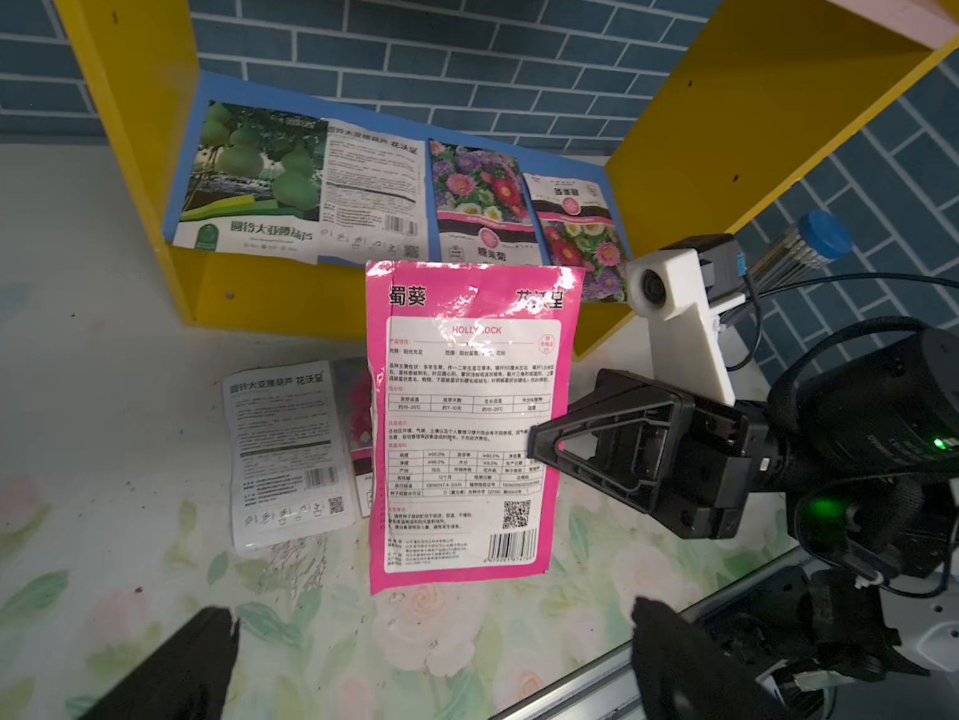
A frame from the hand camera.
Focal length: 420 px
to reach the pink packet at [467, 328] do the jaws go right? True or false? true
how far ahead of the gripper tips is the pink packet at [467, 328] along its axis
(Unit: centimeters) About 13.9 cm along the axis.
